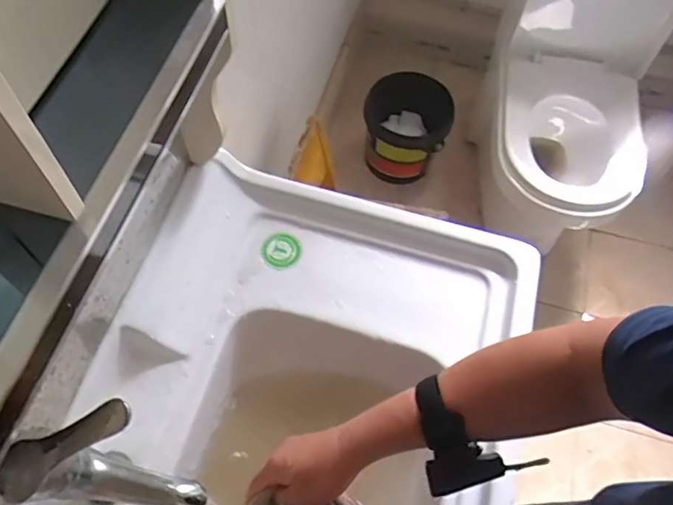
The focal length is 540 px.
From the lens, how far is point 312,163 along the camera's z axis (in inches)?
44.25

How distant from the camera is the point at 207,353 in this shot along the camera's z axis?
0.637 m

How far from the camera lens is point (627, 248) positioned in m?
1.606

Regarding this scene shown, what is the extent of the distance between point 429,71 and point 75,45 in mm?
2003

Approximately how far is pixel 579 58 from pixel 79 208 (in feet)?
4.620

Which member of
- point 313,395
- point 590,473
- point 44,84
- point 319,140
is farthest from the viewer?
point 590,473

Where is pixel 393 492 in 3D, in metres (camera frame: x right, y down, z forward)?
(0.064, 0.274, 0.619)

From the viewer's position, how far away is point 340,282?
68.5 centimetres

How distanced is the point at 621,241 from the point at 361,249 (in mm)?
1193

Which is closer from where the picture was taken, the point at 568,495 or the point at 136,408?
the point at 136,408

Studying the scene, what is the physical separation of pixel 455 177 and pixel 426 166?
0.135 m

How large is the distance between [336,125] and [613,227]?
2.993 ft

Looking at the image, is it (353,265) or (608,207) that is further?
(608,207)

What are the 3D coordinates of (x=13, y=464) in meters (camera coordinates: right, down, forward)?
(-0.243, 0.160, 0.399)

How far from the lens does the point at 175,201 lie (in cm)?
65.7

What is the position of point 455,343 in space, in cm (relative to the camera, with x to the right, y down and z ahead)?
(14.4, 11.1, 65.9)

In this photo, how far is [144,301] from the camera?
23.61 inches

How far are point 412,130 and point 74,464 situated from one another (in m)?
1.543

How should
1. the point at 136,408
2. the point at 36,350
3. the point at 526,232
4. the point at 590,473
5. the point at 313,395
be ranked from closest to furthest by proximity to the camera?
the point at 36,350, the point at 136,408, the point at 313,395, the point at 590,473, the point at 526,232

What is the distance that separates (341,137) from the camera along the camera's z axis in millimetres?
1858

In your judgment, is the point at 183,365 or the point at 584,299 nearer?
the point at 183,365

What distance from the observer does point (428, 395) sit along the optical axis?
0.475 meters

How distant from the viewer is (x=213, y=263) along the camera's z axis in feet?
2.196
